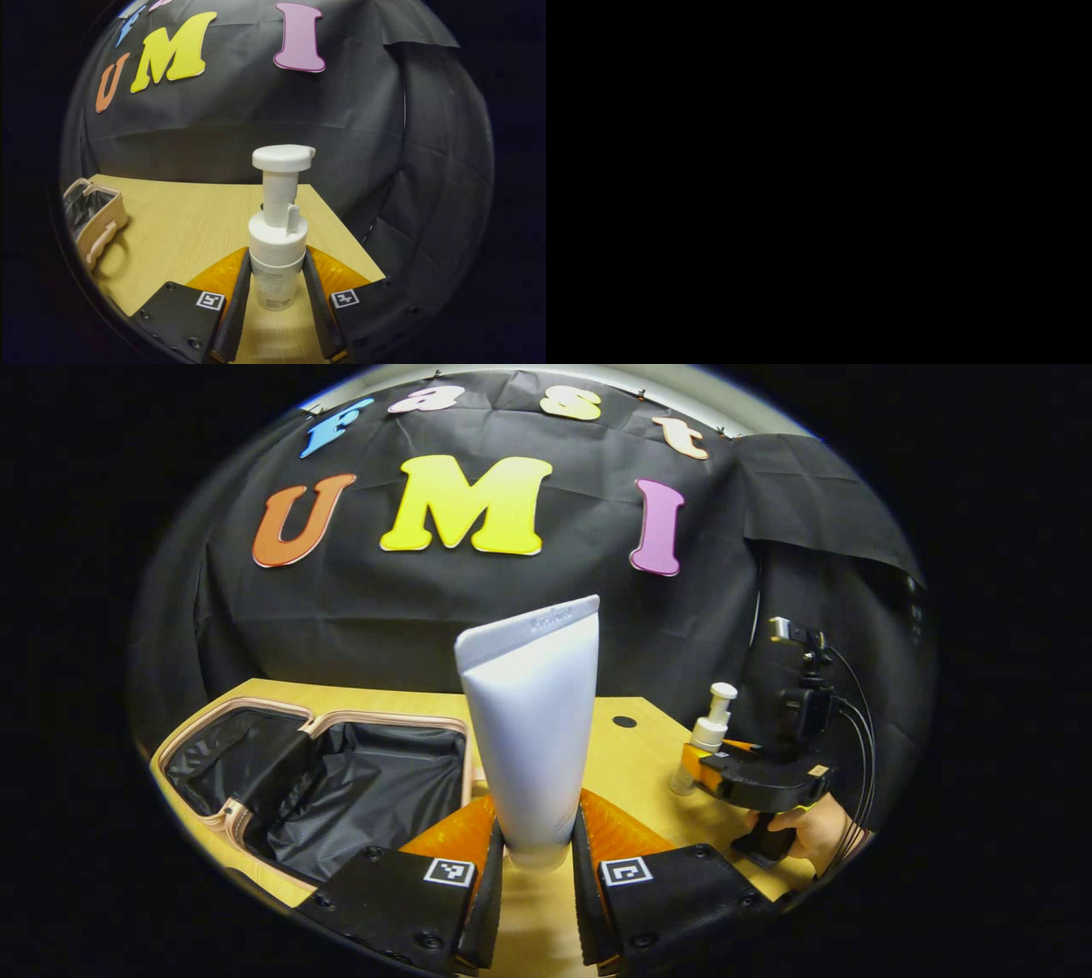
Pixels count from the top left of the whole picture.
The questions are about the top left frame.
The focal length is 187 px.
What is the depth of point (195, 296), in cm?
7.1
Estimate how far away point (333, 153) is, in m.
0.660
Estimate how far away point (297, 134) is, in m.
0.628
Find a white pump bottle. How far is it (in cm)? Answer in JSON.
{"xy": [278, 239], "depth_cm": 10.6}
